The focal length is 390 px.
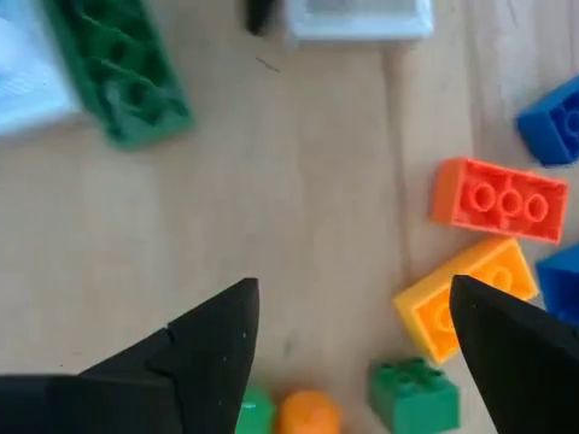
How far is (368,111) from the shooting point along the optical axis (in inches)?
7.30

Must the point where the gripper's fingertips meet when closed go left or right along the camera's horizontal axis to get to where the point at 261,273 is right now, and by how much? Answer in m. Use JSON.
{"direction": "left", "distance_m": 0.030}

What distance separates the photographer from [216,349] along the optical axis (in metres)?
0.075

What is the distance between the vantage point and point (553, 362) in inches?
2.46

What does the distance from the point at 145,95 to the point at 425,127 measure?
12.9 centimetres

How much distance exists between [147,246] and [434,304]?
0.422 feet

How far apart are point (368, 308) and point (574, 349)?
0.131 metres

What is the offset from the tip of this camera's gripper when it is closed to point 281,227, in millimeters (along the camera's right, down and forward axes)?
(-21, -16, 71)

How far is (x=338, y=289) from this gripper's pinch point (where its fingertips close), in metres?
0.079

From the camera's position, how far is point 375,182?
188 millimetres

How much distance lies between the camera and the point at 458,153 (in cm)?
19.6

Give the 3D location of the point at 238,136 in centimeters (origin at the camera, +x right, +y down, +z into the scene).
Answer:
(-2.2, -3.5, 17.4)

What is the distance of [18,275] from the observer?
160 mm

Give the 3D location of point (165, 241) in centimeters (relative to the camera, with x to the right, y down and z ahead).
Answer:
(-5.2, 1.1, 17.0)

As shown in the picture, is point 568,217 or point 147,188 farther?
point 568,217

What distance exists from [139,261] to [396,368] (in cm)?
12.8

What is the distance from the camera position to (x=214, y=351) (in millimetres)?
74

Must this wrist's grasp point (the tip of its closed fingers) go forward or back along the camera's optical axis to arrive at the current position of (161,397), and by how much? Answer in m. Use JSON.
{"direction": "back", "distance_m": 0.053}

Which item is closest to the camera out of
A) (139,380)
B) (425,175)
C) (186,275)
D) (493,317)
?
(139,380)

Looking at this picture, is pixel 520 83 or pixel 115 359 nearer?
pixel 115 359

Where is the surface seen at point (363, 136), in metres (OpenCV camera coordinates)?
(0.036, -0.038, 0.186)

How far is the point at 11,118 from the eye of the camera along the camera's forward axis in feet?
0.464

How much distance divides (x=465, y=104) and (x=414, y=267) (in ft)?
0.289

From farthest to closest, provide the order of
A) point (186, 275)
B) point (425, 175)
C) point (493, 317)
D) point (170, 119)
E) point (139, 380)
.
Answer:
1. point (425, 175)
2. point (186, 275)
3. point (170, 119)
4. point (493, 317)
5. point (139, 380)

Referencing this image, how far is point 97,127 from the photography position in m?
0.163

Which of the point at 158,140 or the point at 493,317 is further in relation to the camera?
the point at 158,140

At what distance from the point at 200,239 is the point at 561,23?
0.739 ft
